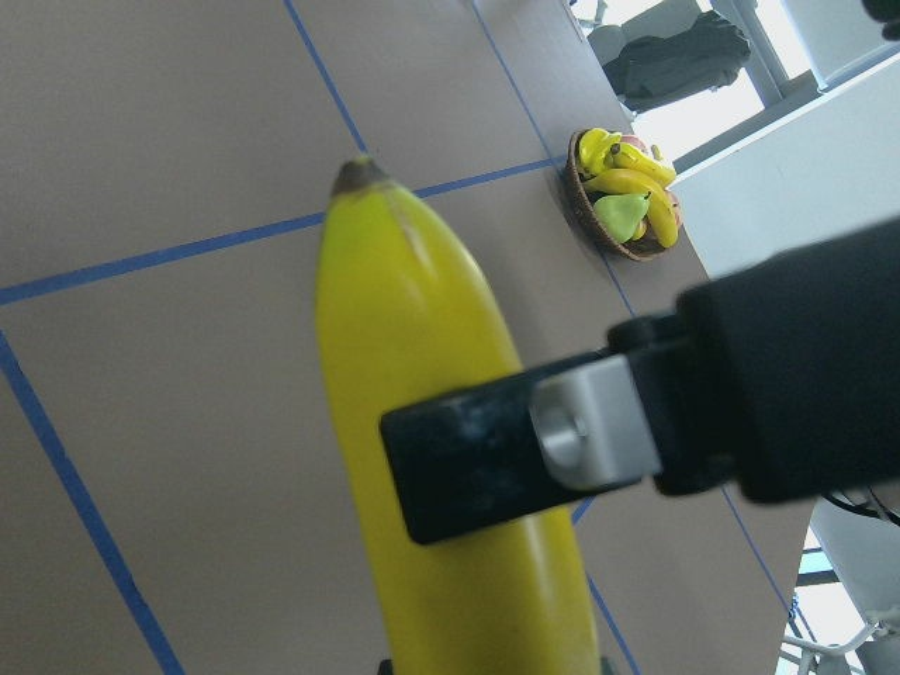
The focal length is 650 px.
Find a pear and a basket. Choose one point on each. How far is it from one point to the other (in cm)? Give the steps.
Pear: pixel (620, 211), depth ≈ 96.2 cm
Basket: pixel (644, 249), depth ≈ 105.3 cm
Gap across the image ≈ 7.6 cm
Depth gap = 105.3 − 96.2 = 9.1 cm
Total distance = √(gap across the image² + depth gap²) = √(7.6² + 9.1²) = 11.9 cm
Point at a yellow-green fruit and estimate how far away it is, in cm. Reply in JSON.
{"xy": [492, 601], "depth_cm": 12.8}
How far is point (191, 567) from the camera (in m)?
0.416
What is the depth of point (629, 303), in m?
1.012
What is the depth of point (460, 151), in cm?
81.8
